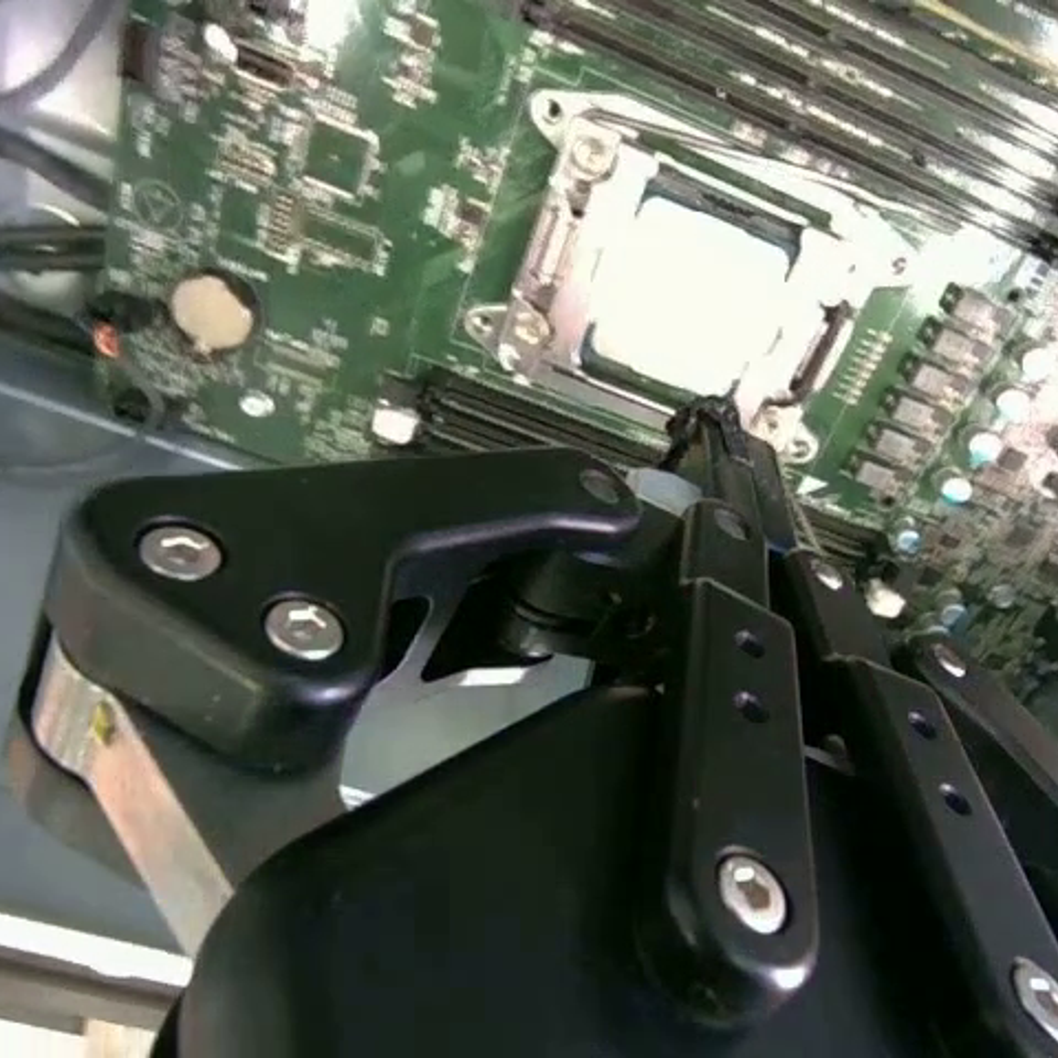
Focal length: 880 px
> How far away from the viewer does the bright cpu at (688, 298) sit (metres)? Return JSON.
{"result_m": 0.223}
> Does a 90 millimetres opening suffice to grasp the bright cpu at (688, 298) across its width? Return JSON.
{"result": true}
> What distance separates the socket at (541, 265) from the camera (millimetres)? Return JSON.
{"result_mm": 221}
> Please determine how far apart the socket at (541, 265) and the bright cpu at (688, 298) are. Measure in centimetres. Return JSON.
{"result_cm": 3.8}
